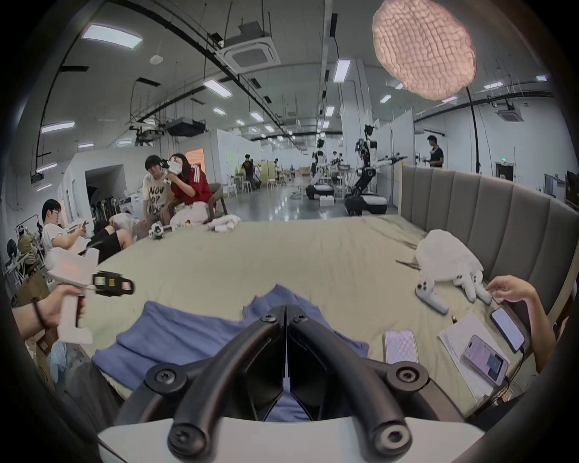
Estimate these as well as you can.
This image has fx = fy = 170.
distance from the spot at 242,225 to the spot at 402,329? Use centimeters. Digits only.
104.8
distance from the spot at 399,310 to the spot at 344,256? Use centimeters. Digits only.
30.8
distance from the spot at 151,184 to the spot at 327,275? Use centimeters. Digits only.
218.5
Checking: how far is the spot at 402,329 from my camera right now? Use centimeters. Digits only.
29.8
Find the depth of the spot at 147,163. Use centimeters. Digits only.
139.2
